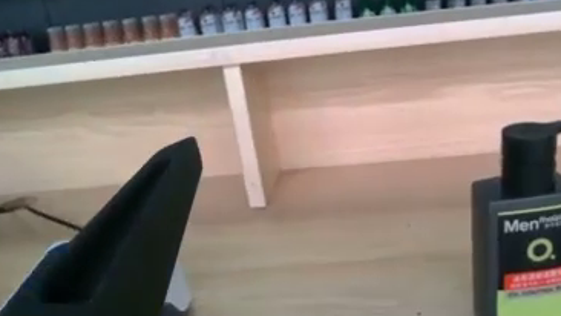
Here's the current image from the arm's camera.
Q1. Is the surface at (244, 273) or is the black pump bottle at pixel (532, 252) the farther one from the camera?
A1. I think the surface at (244, 273).

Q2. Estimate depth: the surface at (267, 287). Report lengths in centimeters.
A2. It's 46.2 centimeters away.

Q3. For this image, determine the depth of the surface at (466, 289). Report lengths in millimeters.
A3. The camera is 404 millimeters from the surface at (466, 289).

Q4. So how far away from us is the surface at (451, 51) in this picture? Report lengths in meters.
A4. I'd say 0.582 meters.

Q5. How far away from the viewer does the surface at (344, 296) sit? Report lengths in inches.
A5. It's about 16.9 inches away.

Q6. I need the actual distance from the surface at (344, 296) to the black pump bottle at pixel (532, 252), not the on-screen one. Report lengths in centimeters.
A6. That's roughly 17.6 centimeters.

